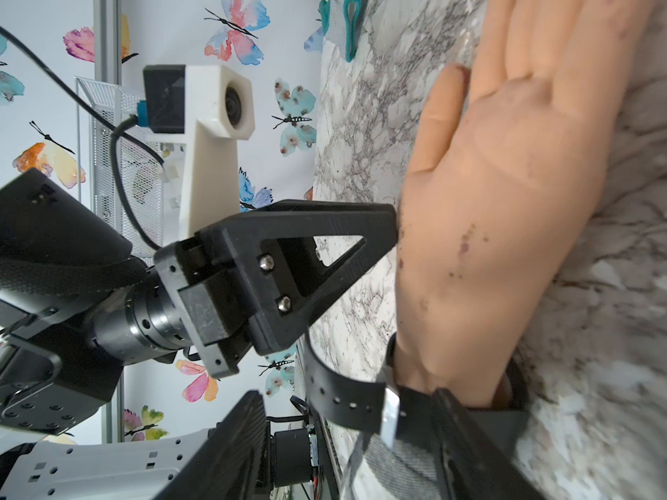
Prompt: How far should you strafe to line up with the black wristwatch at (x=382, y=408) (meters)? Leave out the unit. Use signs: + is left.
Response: -0.016

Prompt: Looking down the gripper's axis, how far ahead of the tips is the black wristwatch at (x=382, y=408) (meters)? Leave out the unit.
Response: 0.008

